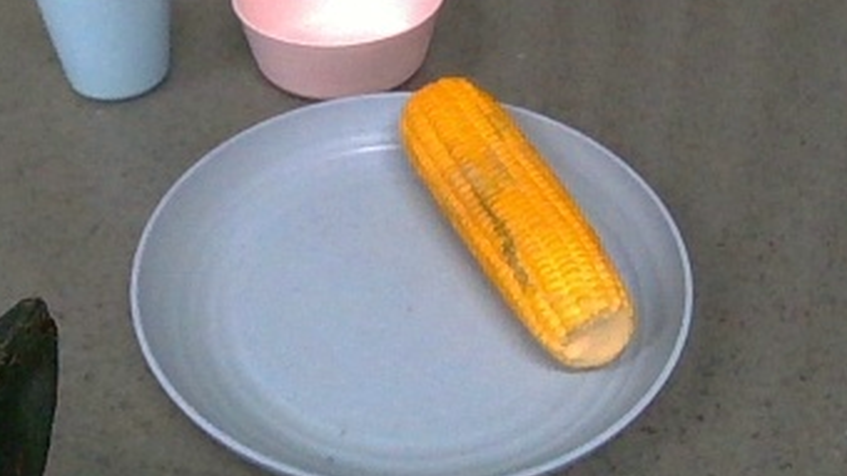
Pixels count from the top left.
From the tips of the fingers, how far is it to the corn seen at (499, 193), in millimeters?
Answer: The fingertips are 309 mm from the corn seen at (499, 193).
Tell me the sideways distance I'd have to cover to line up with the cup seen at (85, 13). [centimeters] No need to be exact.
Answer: 16 cm left, more or less.
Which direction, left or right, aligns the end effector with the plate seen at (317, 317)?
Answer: Confirmed: left.
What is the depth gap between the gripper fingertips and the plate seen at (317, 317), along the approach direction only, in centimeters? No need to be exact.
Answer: About 23 cm.
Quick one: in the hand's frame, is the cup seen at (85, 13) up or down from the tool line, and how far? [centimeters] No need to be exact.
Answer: The TCP, moving up or down in gripper coordinates to center on the cup seen at (85, 13), needs to go 15 cm down.
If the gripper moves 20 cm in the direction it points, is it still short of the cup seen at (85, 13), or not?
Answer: yes
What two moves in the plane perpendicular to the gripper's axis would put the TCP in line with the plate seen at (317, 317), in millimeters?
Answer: Aligning the claw with the plate seen at (317, 317) in the gripper's frame takes 35 mm left and 214 mm down.
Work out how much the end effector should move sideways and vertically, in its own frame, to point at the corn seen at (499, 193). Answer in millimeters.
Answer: The in-plane displacement from the gripper axis to the corn seen at (499, 193) amounts to 39 mm right and 167 mm down.
